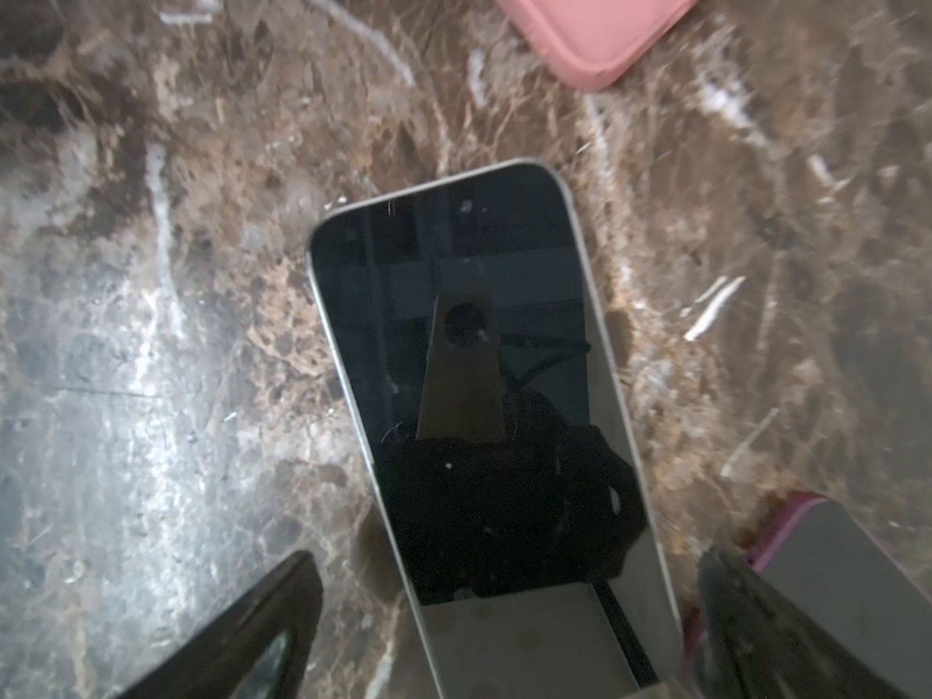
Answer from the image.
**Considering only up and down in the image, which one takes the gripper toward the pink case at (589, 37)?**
up

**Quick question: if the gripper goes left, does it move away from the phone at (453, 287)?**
No.

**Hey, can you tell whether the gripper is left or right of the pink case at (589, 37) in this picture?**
left

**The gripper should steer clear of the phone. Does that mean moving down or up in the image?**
down

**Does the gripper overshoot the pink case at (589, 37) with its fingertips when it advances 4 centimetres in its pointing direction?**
No.

